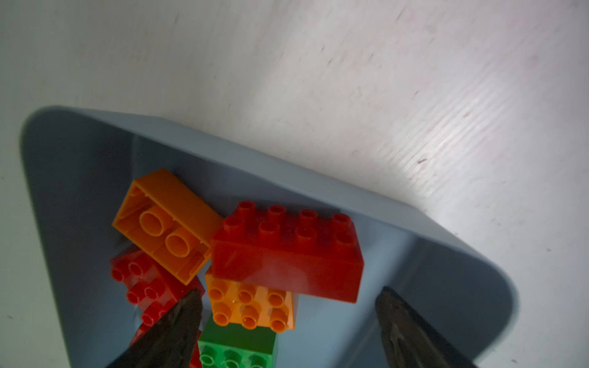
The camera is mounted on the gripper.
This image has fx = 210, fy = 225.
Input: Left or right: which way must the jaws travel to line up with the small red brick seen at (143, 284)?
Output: left
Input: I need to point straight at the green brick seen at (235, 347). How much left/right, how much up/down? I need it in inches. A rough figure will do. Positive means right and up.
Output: [-1, -2]
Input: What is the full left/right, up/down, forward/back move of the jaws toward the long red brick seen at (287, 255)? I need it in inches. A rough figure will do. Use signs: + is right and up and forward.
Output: [0, 1, 0]
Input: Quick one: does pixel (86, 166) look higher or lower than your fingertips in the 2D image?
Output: higher
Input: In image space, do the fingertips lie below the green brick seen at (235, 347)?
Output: no
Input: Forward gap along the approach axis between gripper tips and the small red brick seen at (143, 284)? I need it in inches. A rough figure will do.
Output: 1
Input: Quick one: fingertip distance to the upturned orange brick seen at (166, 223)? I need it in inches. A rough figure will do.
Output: 3
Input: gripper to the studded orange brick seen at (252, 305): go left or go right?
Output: left
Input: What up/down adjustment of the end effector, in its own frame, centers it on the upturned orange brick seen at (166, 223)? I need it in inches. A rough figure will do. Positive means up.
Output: 1
